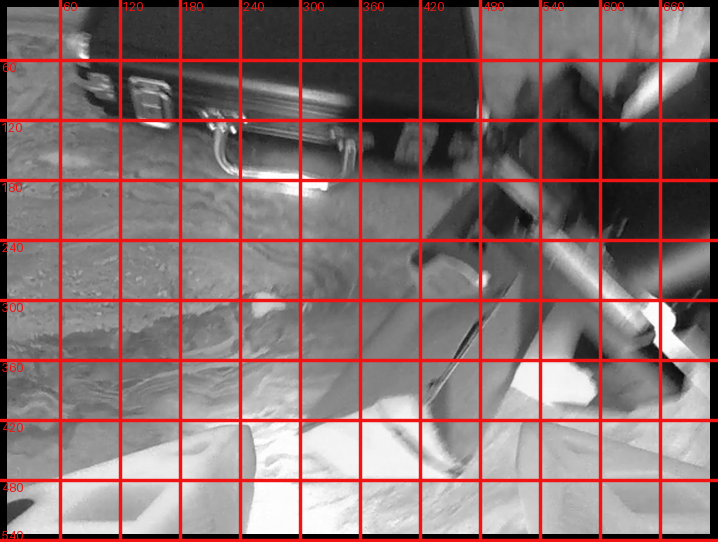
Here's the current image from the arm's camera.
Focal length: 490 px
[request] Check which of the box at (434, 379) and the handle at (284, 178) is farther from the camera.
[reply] the handle
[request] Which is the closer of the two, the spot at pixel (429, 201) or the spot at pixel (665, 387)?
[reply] the spot at pixel (665, 387)
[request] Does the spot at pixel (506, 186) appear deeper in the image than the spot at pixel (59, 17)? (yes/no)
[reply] no
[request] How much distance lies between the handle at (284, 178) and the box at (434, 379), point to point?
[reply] 0.259 metres
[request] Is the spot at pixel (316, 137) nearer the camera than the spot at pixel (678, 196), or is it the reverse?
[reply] the spot at pixel (678, 196)
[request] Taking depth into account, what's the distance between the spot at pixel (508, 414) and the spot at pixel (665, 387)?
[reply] 0.197 metres
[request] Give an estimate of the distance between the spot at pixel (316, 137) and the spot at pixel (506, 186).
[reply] 0.269 metres
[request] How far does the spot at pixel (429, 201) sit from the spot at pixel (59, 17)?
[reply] 0.349 metres
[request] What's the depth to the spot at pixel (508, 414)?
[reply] 0.321 metres
